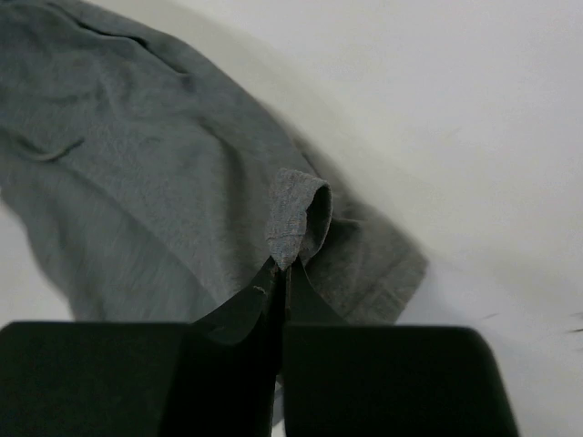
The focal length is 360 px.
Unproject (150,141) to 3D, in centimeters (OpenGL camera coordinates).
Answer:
(-12.5, 6.2, -29.9)

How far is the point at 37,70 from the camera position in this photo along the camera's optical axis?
329mm

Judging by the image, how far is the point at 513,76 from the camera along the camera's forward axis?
10.94 inches

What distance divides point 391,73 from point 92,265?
31.3cm

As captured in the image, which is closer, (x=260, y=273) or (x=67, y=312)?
(x=260, y=273)

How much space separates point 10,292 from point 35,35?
0.249 metres

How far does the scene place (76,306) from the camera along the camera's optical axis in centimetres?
32.6

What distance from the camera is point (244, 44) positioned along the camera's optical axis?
0.331 m

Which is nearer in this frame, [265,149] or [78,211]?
[265,149]

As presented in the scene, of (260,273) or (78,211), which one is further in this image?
(78,211)

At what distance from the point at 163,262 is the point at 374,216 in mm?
181

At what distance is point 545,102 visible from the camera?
27.1cm

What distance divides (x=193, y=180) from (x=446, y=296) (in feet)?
0.711

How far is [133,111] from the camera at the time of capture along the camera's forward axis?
11.93 inches

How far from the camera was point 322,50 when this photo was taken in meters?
0.314

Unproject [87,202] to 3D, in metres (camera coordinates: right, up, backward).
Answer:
(-0.195, 0.012, -0.327)

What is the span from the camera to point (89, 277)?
321 mm

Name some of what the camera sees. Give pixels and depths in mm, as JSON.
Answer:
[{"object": "shorts", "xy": [137, 173], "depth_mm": 305}]
